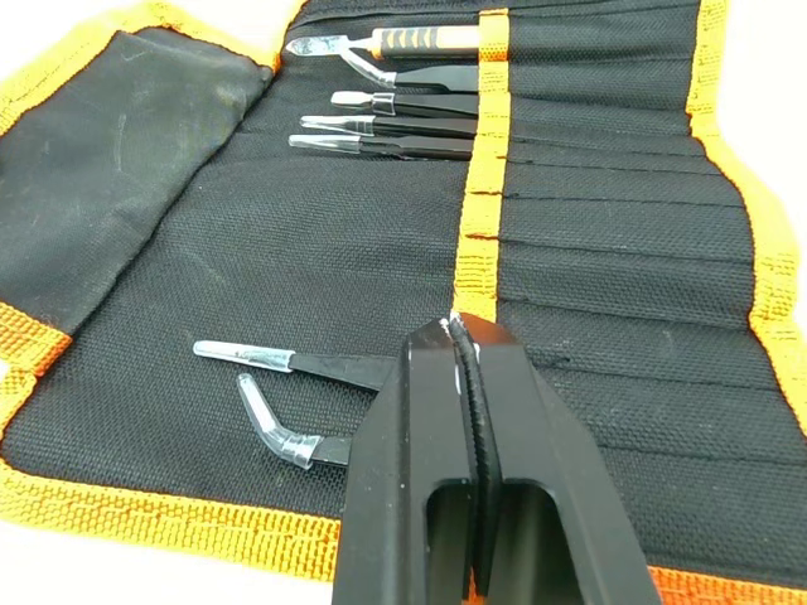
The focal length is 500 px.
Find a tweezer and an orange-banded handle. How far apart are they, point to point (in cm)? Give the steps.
Tweezer: at (433, 148), depth ≈ 15.4 cm
Orange-banded handle: at (449, 40), depth ≈ 17.5 cm
Offset across the image ≈ 4.4 cm
Depth offset = 17.5 − 15.4 = 2.1 cm
Distance = √(offset across the image² + depth offset²) = √(4.4² + 2.1²) = 4.9 cm
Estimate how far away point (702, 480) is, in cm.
8.7
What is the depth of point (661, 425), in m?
0.093
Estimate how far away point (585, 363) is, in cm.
10.3
